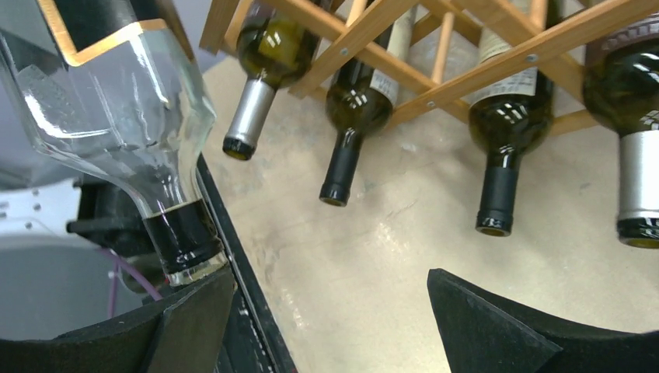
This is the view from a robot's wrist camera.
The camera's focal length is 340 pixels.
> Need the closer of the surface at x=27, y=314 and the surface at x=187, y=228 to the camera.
the surface at x=187, y=228
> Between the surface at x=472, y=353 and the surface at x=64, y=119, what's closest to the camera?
the surface at x=472, y=353
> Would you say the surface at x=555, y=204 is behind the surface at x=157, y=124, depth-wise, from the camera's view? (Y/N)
Y
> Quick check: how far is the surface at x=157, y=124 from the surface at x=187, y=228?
4.8 centimetres
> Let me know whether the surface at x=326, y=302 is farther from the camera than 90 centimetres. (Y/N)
N
